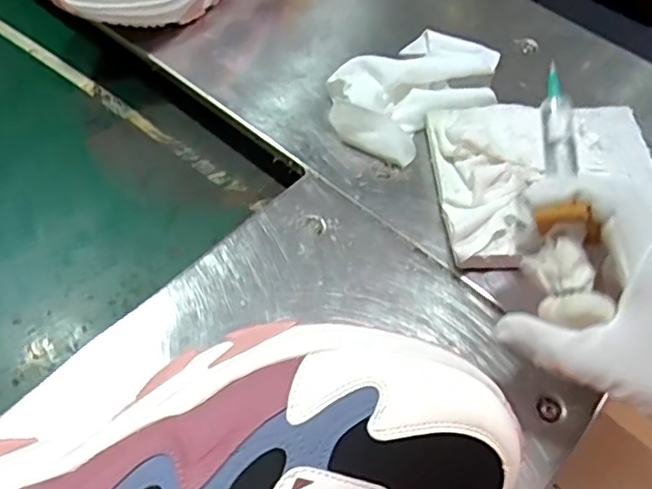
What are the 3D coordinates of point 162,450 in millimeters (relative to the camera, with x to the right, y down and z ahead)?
(-58, 73, 221)

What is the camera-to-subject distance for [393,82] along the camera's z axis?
44.5 cm

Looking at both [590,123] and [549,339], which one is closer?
[549,339]

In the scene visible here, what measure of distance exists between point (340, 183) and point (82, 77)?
0.253 meters

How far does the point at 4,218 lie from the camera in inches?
17.15

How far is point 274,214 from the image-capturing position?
408mm

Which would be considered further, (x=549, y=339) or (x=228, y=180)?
(x=228, y=180)

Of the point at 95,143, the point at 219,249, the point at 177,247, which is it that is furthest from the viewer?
the point at 95,143

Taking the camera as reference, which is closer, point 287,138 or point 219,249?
point 219,249

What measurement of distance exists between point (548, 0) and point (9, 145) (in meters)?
1.506

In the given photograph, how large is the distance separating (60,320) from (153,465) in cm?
21.0

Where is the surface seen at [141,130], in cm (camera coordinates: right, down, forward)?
(-14.5, -9.0, 49.5)

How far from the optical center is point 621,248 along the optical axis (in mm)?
274

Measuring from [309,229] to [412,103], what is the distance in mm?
126

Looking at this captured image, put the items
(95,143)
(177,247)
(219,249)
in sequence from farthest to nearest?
(95,143) > (177,247) > (219,249)

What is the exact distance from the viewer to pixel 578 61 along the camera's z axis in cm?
49.6

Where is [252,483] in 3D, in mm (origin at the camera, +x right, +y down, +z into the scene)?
(-25, 82, 213)

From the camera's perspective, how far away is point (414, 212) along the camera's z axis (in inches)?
16.25

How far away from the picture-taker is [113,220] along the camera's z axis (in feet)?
1.445

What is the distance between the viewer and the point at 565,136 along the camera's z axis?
313mm

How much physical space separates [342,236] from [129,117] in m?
0.220

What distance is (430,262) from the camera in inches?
15.31

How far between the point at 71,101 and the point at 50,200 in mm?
106
